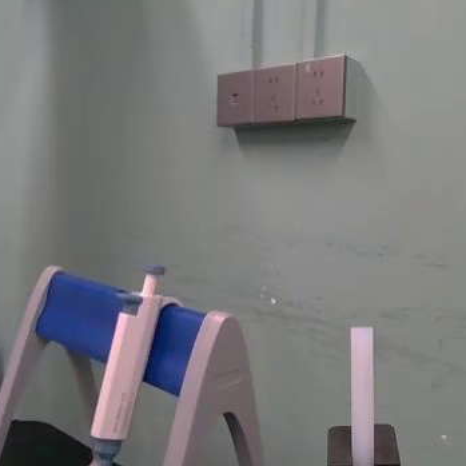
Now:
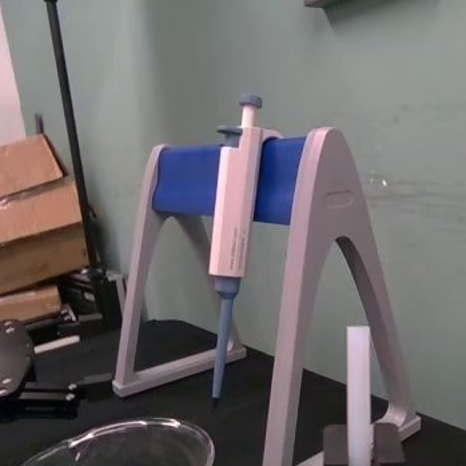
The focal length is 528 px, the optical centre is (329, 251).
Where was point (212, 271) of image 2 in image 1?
[95, 433]
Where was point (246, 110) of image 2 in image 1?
[148, 277]
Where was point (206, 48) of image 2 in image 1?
[112, 133]
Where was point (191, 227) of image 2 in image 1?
[74, 350]
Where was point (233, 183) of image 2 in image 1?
[127, 349]
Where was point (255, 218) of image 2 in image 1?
[145, 379]
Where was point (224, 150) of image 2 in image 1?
[122, 317]
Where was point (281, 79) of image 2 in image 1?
[184, 182]
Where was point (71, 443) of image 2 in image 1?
out of view
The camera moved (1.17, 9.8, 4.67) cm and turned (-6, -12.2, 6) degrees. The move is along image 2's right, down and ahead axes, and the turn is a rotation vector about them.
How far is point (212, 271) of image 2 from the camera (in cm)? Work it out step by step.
In image 1: (95, 433)
Lens distortion: small
Corrected for the turn = (95, 433) rotated by (6, 12.2, -6) degrees = (240, 379)
Disparity in y = 379 - 271 = 108 px
Pixels from centre = 379 - 251 = 128 px
Depth = (focal length × move down - pixels from centre × move ahead) / disparity = (528 × 9.8 - 128 × 4.67) / 108 = (5174.4 - 597.76) / 108 = 4576.64 / 108 = 42.4 cm
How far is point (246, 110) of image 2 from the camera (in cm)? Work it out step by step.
In image 1: (148, 277)
Lens distortion: small
Corrected for the turn = (148, 277) rotated by (6, 12.2, -6) degrees = (267, 234)
Disparity in y = 234 - 110 = 124 px
Pixels from centre = 234 - 251 = -17 px
Depth = (focal length × move down - pixels from centre × move ahead) / disparity = (528 × 9.8 - (-17) × 4.67) / 124 = (5174.4 - (-79.39)) / 124 = 5253.79 / 124 = 42.4 cm
